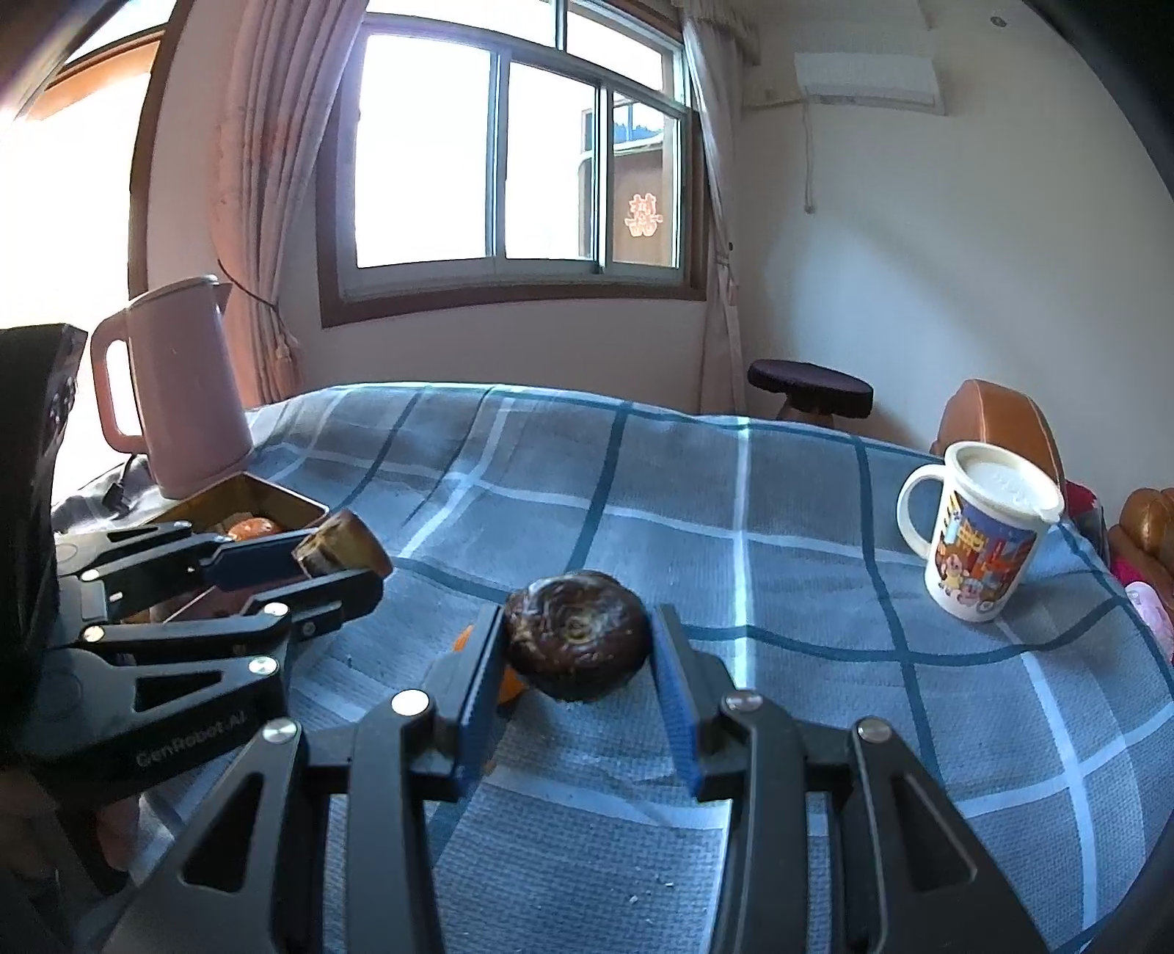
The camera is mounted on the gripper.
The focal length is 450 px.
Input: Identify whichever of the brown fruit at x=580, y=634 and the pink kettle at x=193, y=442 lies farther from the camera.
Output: the pink kettle
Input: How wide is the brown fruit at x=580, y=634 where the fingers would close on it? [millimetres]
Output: 36 millimetres
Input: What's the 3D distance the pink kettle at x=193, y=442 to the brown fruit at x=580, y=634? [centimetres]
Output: 47.9 centimetres
